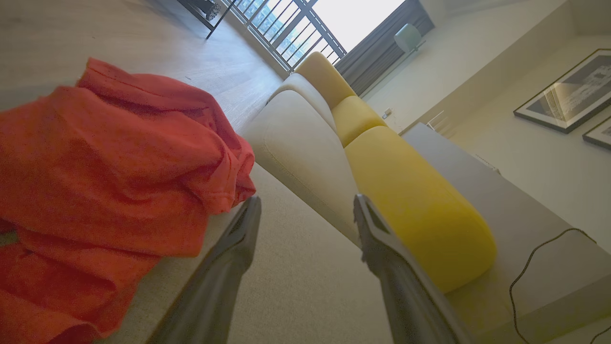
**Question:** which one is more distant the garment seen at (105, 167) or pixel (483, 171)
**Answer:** pixel (483, 171)

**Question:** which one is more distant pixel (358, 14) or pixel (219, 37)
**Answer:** pixel (358, 14)

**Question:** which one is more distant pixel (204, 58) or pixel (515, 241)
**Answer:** pixel (204, 58)

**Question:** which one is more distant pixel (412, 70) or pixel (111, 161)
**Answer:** pixel (412, 70)

